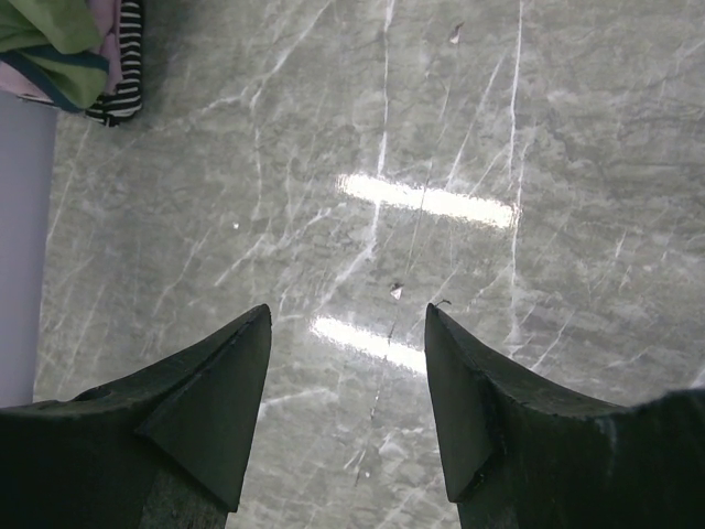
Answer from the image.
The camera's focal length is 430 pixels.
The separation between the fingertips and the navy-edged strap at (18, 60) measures 17 inches.
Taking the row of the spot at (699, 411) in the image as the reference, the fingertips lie above it.
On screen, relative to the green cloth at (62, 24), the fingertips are lower.
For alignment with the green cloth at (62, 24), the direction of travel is left.
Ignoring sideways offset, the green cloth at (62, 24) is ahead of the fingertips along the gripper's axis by 12 inches.
